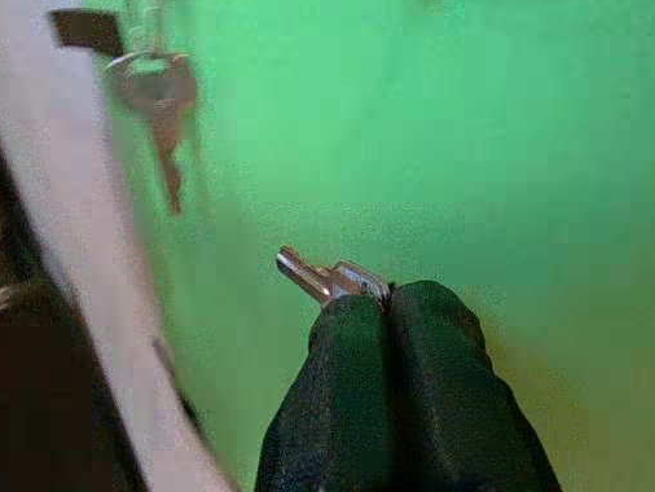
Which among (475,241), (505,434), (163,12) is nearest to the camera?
(505,434)

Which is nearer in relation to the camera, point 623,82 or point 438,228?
point 623,82

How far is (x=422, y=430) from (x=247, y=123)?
0.327 feet

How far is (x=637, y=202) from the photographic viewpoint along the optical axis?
6.7 cm

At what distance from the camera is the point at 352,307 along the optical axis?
0.298 ft

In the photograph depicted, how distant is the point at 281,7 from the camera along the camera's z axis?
11.2 cm

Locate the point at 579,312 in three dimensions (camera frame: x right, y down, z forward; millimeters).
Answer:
(38, 10, 78)

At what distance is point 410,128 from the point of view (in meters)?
0.094

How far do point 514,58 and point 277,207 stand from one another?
8.0 cm

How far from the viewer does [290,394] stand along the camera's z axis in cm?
7.1

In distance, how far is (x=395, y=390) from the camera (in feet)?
0.247

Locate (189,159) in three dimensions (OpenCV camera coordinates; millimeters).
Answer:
(-46, -29, 177)

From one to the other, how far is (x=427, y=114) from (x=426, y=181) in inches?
0.48

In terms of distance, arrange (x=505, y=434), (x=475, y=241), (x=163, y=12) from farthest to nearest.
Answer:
(x=163, y=12), (x=475, y=241), (x=505, y=434)

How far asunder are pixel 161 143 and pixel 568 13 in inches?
5.38

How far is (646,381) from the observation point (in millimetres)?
73

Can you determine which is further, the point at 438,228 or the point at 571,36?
the point at 438,228

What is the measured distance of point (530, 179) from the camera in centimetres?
7.8

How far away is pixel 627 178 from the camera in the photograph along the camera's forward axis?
67 millimetres

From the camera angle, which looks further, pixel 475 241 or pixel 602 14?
pixel 475 241

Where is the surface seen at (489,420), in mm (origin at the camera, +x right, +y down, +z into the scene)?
(20, 21, 62)

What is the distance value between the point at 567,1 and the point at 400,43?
3.0cm

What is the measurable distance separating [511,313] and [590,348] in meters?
0.014
